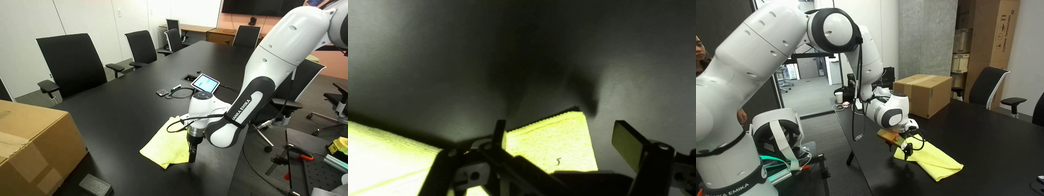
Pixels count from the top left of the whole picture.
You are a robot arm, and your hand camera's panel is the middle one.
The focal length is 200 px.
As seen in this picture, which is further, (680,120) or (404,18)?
(680,120)

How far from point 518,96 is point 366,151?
5.41 inches

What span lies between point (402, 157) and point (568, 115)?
0.492ft

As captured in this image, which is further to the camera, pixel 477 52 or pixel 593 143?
pixel 593 143

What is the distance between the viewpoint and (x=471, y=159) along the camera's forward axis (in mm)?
111

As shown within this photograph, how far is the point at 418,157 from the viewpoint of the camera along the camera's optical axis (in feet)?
0.575

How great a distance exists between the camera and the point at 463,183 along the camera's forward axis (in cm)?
11.1

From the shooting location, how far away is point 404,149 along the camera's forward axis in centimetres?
17.3

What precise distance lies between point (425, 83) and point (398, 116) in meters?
0.040

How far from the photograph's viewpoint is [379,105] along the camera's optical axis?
0.168 m

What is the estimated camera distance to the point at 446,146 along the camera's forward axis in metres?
0.185

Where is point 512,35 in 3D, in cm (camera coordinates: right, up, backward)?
(-0.9, 4.8, -15.2)

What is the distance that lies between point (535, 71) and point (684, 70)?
12.6 cm

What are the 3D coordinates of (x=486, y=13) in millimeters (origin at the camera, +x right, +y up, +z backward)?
(-27, 63, -147)

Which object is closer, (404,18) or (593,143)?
(404,18)

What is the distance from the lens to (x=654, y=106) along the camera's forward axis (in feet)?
0.588

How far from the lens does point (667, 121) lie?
185mm
